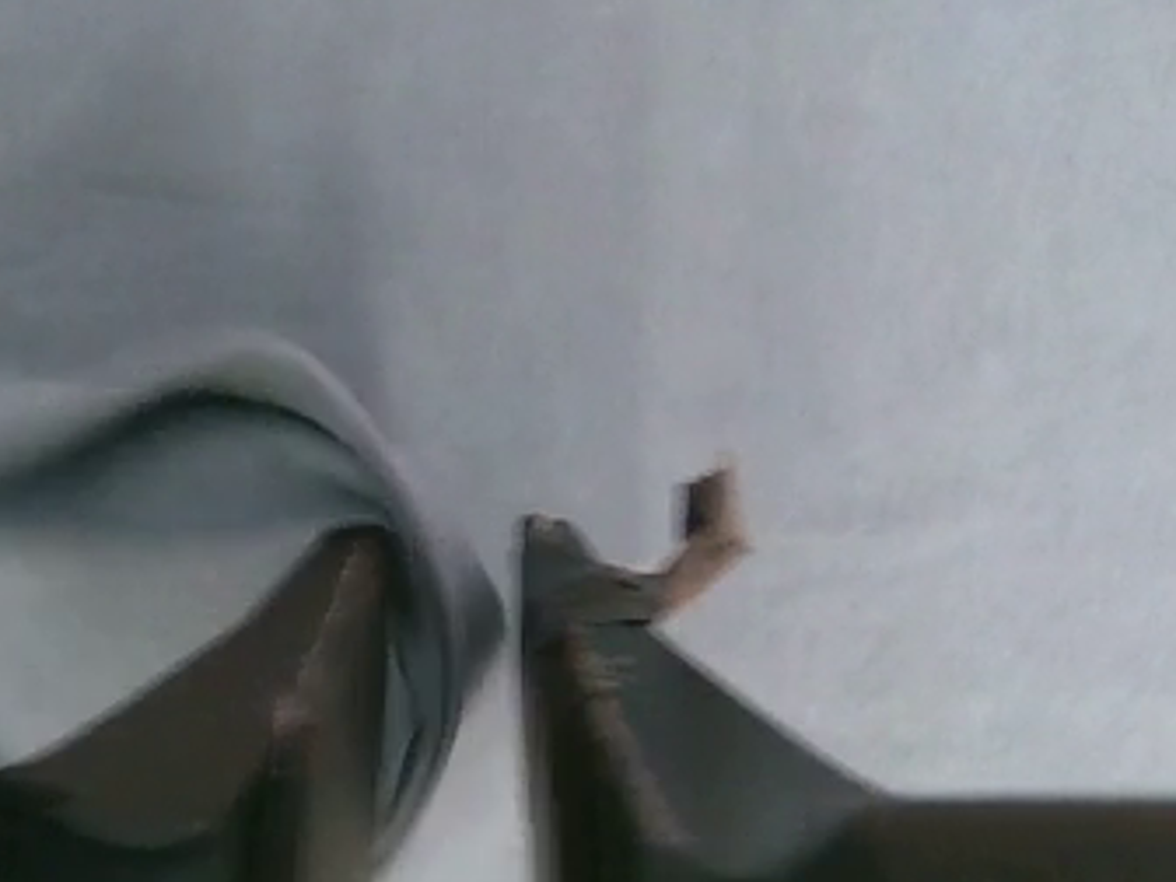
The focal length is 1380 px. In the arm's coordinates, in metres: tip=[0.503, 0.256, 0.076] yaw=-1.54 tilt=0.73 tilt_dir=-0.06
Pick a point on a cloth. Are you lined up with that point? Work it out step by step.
Cloth: pixel (862, 29)
Where the gripper would land if it went straight down: (428, 458)
Offset right in the image ≈ 0.062 m
Offset up in the image ≈ 0.062 m
Image right, in the arm's axes = (cos(yaw), sin(yaw)) = (cos(-1.54), sin(-1.54)) = (0.031, -1.000)
Image up, in the arm's axes = (-sin(yaw), cos(yaw)) = (1.000, 0.031)
Move = offset right · image right + offset up · image up = 0.062 · (0.031, -1.000) + 0.062 · (1.000, 0.031) = (0.064, -0.060) m
New position = tip + move = (0.503, 0.256) + (0.064, -0.060) = (0.567, 0.196) m
Distance to move = √(0.064² + (-0.060)²) = 0.088 m
Lined up (within 0.02 m)? 0.088 ≥ 0.02, so no
